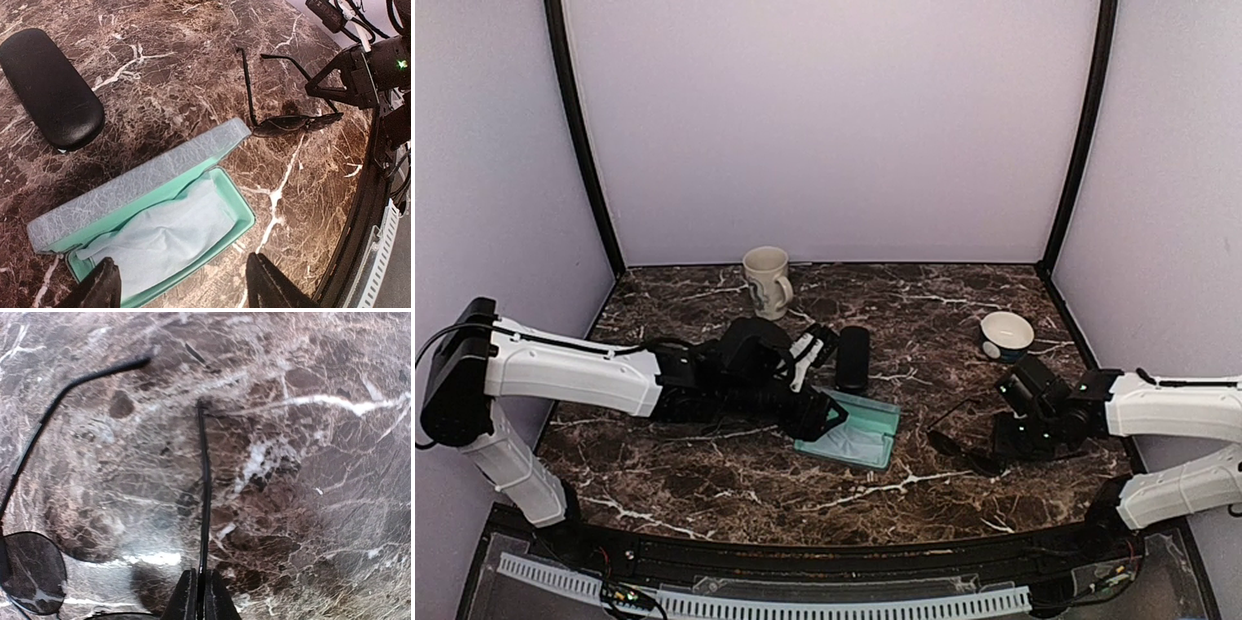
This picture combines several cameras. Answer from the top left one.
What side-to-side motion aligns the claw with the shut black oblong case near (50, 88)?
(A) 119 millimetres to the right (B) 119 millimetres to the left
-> (B) 119 millimetres to the left
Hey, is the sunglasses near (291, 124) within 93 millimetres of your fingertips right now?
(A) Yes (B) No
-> (B) No
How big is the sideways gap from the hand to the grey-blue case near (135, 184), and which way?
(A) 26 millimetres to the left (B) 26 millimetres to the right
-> (A) 26 millimetres to the left
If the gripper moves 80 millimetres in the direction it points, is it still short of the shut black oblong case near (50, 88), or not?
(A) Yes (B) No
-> (A) Yes
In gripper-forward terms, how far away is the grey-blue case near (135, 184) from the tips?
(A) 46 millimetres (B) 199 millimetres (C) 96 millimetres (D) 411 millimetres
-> (A) 46 millimetres
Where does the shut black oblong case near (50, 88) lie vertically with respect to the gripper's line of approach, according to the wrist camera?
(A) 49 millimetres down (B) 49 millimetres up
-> (B) 49 millimetres up
